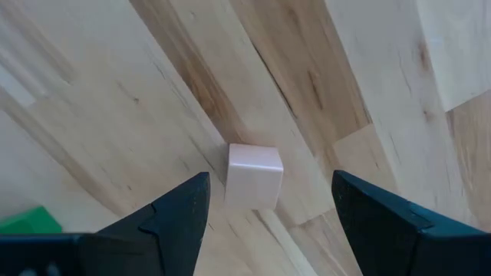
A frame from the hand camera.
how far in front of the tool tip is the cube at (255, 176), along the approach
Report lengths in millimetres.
26
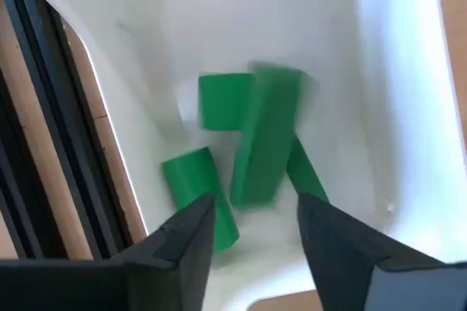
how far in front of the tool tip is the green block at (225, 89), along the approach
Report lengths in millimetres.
57
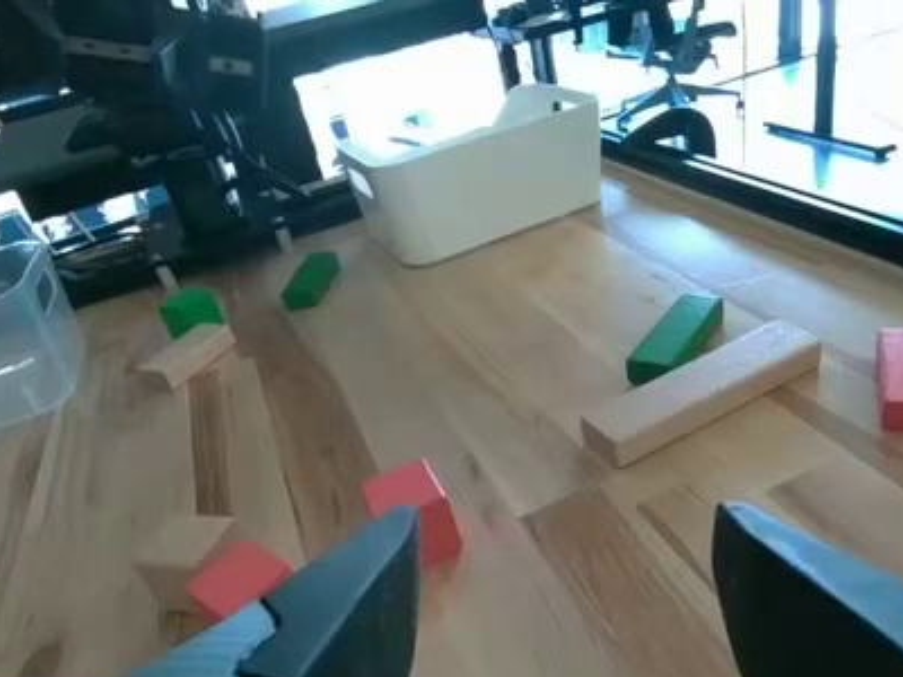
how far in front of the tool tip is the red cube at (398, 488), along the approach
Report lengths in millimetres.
168
